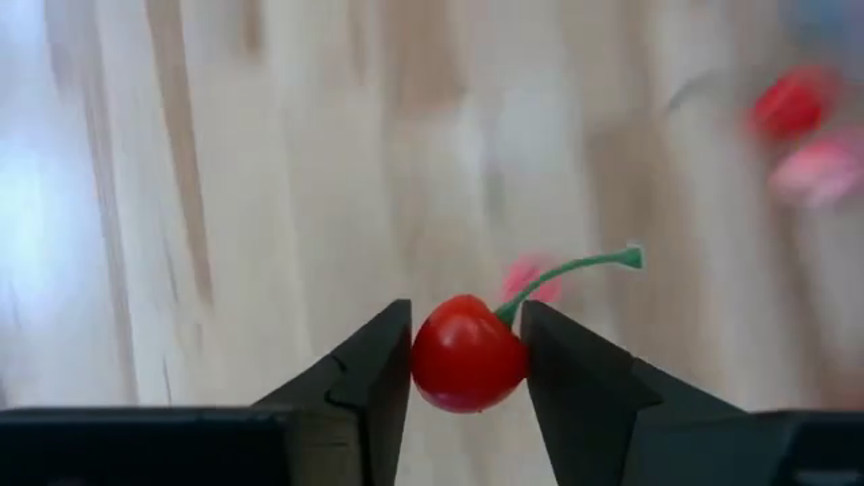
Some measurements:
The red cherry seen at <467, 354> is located 2 cm from the end effector's fingertips.
